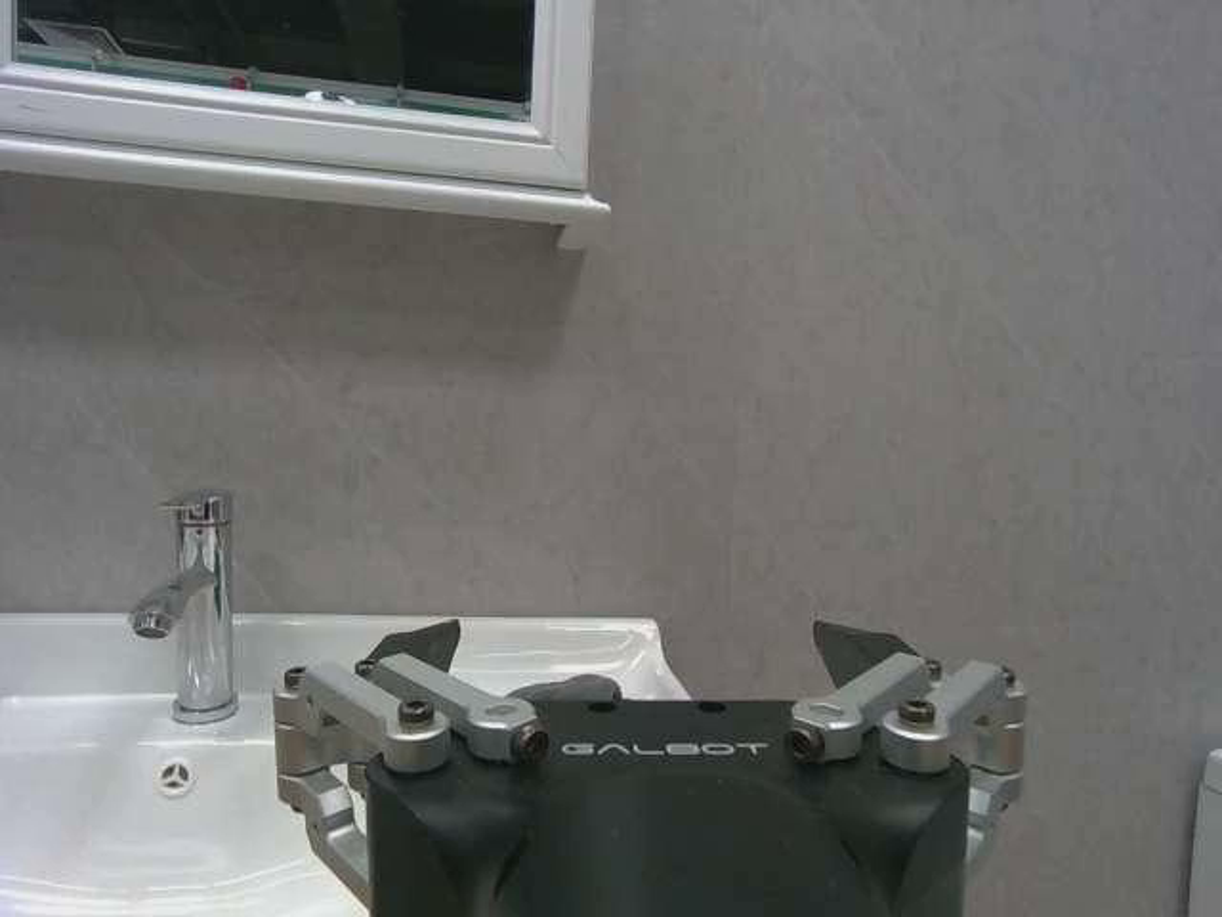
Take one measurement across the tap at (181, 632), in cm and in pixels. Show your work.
Actual span ≈ 19.0 cm
Endpoints: (179, 498), (183, 723)
Span in the image = √((183 - 179)² + (723 - 498)²) = 225 px
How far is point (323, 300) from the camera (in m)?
0.691
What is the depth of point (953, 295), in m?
0.801
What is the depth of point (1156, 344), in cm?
84.6
